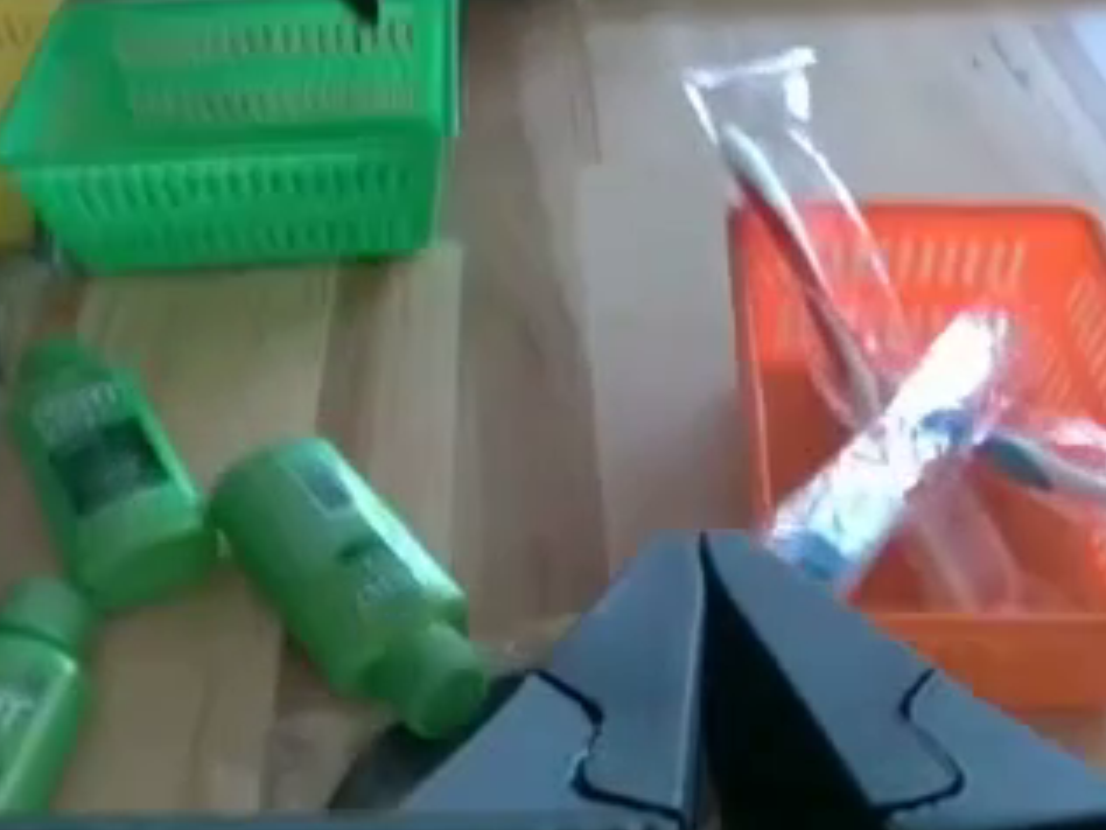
Question: How wide is the green bottle seen at [117, 495], so I know how far to open the claw?
Answer: Just about 1.4 inches.

Question: Estimate the distance between the camera and the green tray seen at [148, 110].
Answer: Maybe 17.8 inches.

Question: Determine whether the green bottle seen at [117, 495] or the orange tray seen at [1097, 639] is closer to the camera.
Answer: The orange tray, I think.

